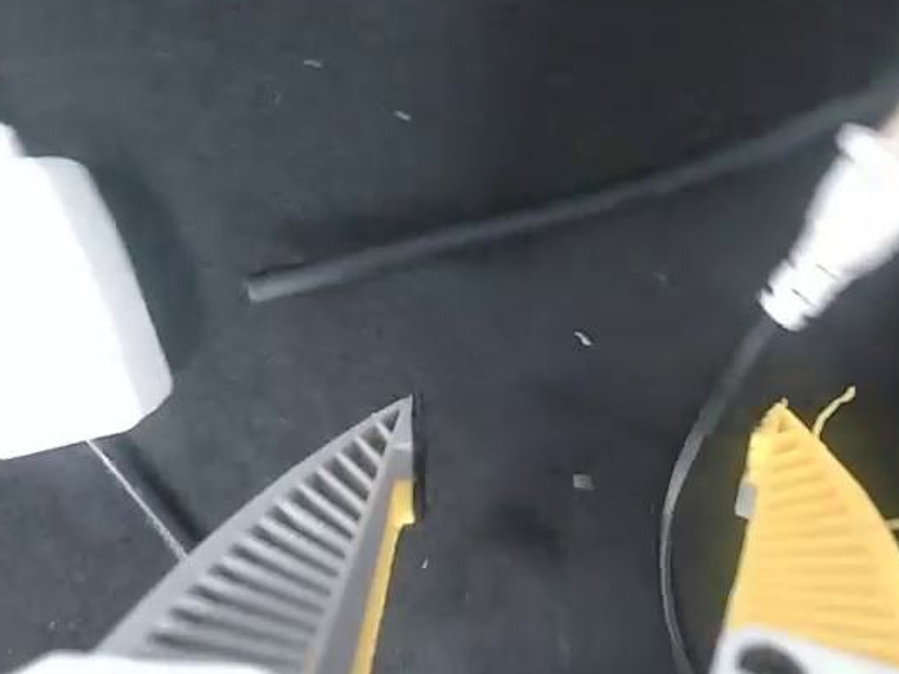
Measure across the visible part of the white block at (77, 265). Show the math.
Physical span ≈ 5.1 cm
Opposite edges: (77, 163), (77, 442)
Apparent span = 442 − 163 = 279 px
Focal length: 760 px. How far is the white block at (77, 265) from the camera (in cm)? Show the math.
Depth = focal length × physical span / apparent span = 760 × 5.1 / 279 = 13.9 cm
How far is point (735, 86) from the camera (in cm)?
14.2
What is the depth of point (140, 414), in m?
0.14
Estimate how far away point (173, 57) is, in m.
0.14
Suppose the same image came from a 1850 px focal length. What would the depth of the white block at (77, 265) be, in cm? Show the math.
Depth = focal length × physical span / apparent span = 1850 × 5.1 / 279 = 33.8 cm
